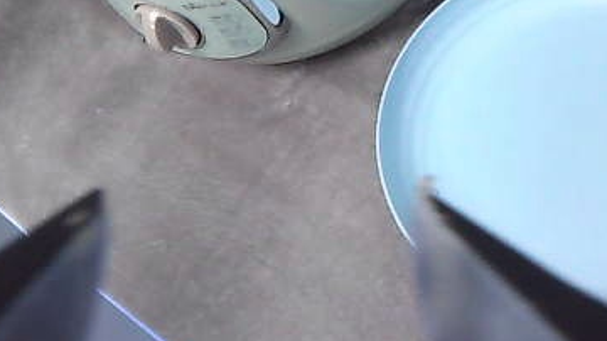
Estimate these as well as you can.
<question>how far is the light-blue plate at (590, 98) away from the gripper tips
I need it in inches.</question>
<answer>12.0 inches.</answer>
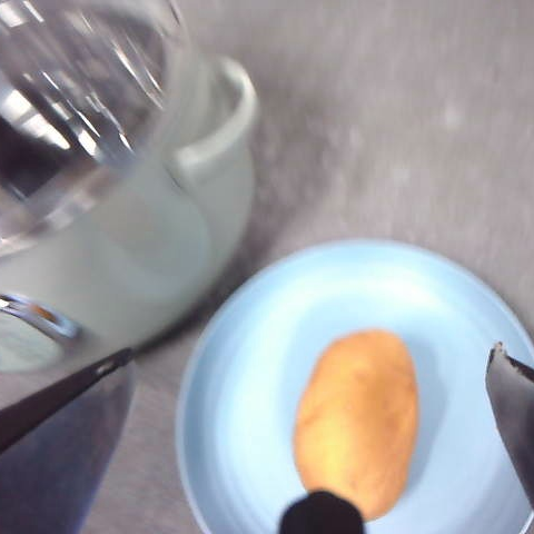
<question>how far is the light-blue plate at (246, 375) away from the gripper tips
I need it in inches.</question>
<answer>7.5 inches.</answer>
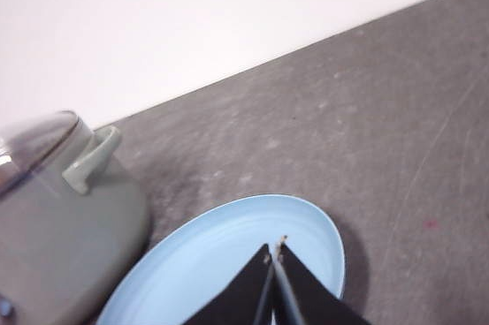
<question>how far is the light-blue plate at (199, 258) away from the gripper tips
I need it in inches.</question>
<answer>9.4 inches.</answer>
